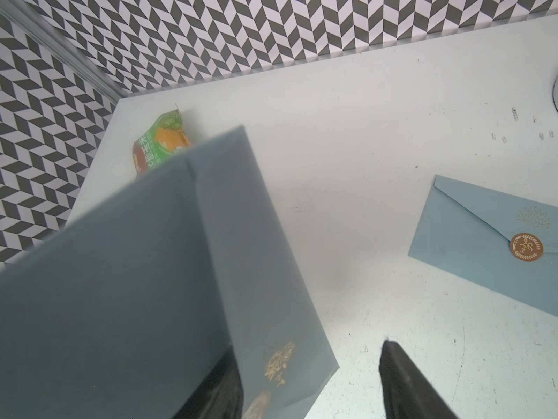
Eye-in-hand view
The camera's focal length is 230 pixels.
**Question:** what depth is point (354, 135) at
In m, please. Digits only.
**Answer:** 0.362

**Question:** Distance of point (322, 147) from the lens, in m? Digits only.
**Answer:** 0.375

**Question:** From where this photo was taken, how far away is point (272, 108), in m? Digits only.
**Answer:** 0.451

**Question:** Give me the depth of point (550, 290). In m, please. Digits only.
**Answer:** 0.208

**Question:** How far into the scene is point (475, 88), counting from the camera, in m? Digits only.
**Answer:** 0.316

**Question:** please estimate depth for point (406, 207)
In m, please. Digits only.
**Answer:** 0.292

